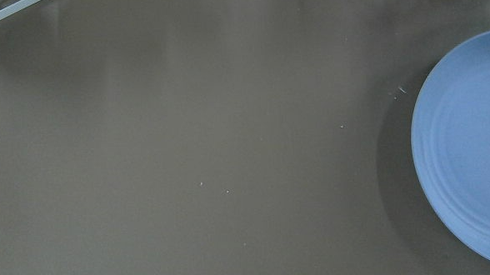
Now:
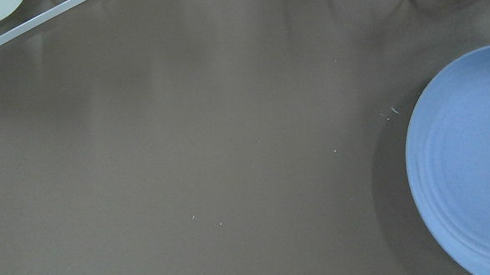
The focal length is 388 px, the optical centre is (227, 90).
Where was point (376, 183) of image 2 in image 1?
[380, 160]
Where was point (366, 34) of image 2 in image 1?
[377, 14]
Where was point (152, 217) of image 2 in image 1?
[160, 183]
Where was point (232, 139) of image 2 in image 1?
[241, 111]
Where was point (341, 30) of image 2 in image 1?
[353, 9]
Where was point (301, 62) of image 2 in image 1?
[312, 39]
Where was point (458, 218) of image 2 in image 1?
[459, 196]
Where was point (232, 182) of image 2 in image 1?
[239, 152]
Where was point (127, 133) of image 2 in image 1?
[140, 102]
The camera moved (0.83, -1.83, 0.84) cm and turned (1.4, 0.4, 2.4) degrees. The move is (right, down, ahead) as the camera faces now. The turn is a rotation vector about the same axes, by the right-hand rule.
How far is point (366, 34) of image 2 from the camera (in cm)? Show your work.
Same point in image 1: (377, 14)
Lens distortion: small
Corrected for the turn = (377, 14) rotated by (-1.4, -0.4, -2.4) degrees = (370, 18)
Disparity in y = 18 - 34 = -16 px
Pixels from centre = 18 - 90 = -72 px
Depth = (focal length * move down - pixels from centre * move ahead) / disparity = (388 * (-1.83) - (-72) * 0.84) / (-16) = (-710.04 - (-60.48)) / (-16) = -649.56 / (-16) = 40.6 cm
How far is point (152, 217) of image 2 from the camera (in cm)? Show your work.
Same point in image 1: (160, 183)
Lens distortion: small
Corrected for the turn = (160, 183) rotated by (-1.4, -0.4, -2.4) degrees = (161, 196)
Disparity in y = 196 - 217 = -21 px
Pixels from centre = 196 - 90 = 106 px
Depth = (focal length * move down - pixels from centre * move ahead) / disparity = (388 * (-1.83) - 106 * 0.84) / (-21) = (-710.04 - 89.04) / (-21) = -799.08 / (-21) = 38.1 cm
